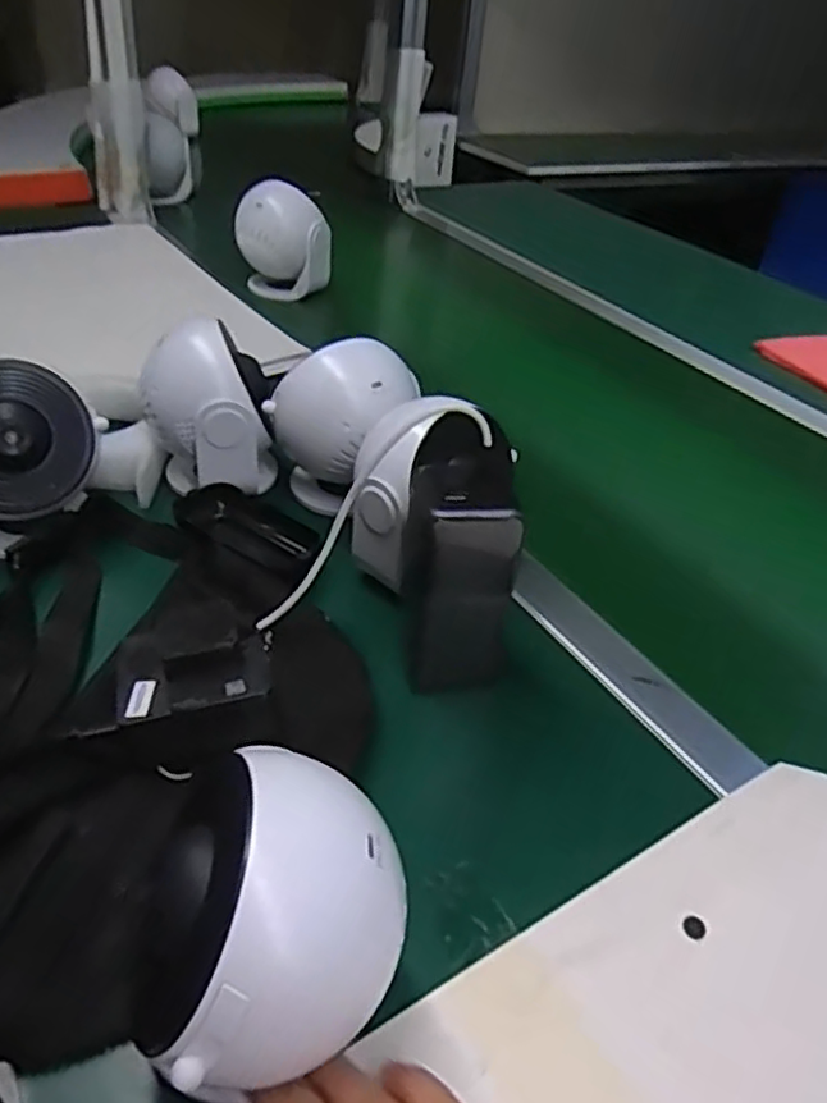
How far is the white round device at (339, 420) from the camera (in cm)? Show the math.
Opposite edges: (395, 352), (293, 494)
Physical size ≈ 12.9 cm
Size in pixels = √((395 − 293)² + (494 − 352)²) = 175 px
Focal length ≈ 800 px
Distance = focal length × physical size ÷ size in pixels = 800 × 12.9 ÷ 175 = 59.0 cm
